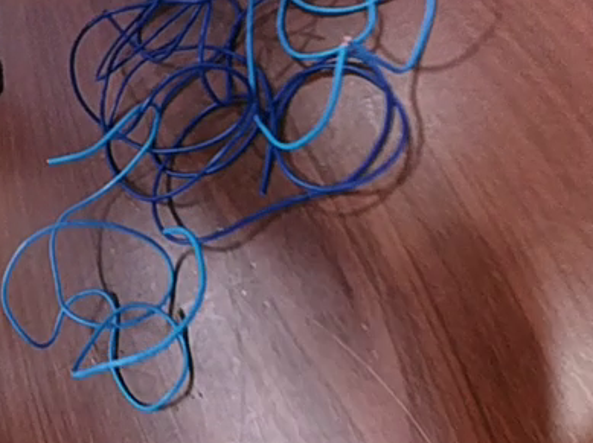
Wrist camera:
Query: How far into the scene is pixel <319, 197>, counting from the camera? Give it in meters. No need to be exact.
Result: ~0.18 m
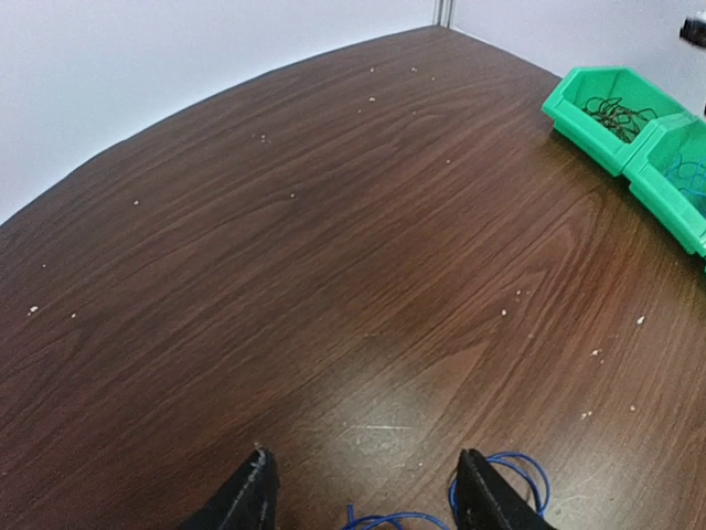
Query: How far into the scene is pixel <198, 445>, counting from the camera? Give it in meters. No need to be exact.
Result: ~0.19 m
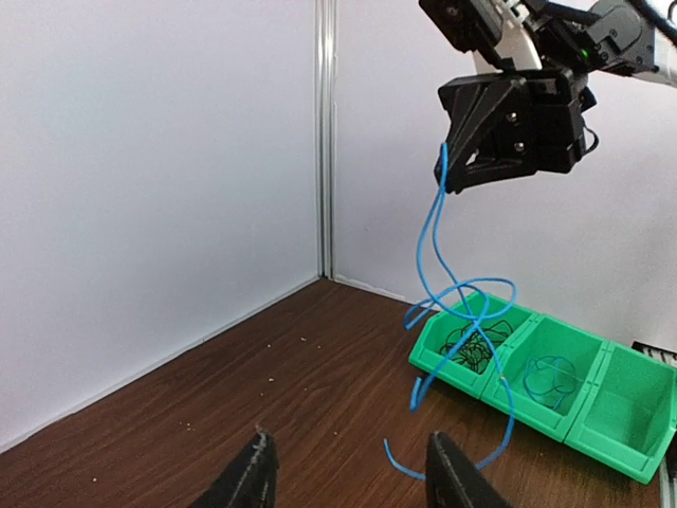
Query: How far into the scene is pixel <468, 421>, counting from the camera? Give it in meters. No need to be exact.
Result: ~0.40 m
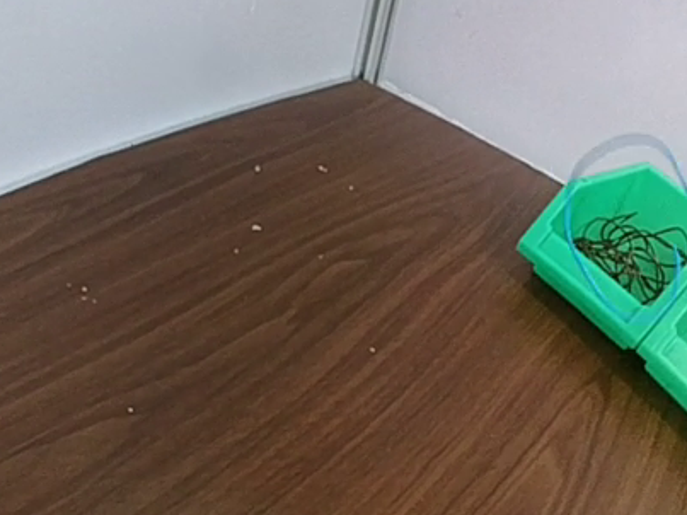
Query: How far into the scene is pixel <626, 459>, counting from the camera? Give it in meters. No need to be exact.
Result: ~0.32 m
